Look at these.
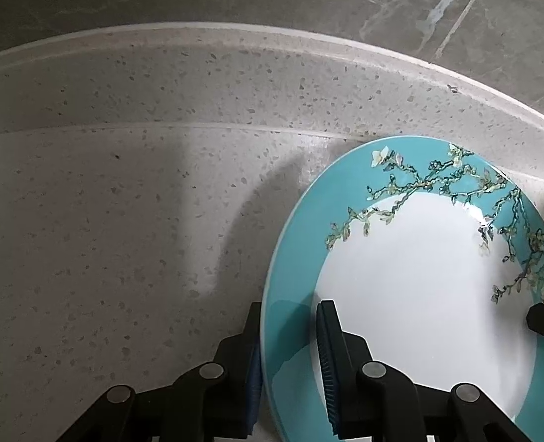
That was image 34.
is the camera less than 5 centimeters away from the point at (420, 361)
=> No.
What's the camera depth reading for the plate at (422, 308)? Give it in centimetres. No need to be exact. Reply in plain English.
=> I'd estimate 13 centimeters.
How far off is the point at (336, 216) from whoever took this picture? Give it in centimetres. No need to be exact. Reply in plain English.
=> 14 centimeters or so.
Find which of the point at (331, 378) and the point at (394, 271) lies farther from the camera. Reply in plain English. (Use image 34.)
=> That would be the point at (394, 271).
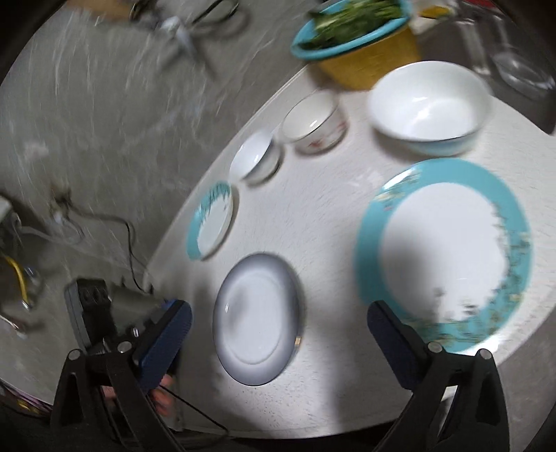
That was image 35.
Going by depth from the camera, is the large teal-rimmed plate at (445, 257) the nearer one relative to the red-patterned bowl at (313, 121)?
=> Yes.
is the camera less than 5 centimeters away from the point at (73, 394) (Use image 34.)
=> No.
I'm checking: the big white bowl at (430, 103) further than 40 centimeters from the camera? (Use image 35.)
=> No.
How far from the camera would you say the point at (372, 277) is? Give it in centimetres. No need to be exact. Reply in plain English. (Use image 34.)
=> Somewhere near 14 centimeters.
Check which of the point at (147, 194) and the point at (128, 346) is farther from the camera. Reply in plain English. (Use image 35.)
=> I think the point at (147, 194).
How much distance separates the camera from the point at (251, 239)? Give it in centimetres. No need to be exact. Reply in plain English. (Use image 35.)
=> It's 36 centimeters away.
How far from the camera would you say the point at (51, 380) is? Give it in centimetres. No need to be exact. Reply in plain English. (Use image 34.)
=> Estimated at 9 centimeters.
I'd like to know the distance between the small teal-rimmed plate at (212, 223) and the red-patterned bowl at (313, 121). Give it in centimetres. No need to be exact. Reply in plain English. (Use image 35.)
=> The distance is about 33 centimeters.
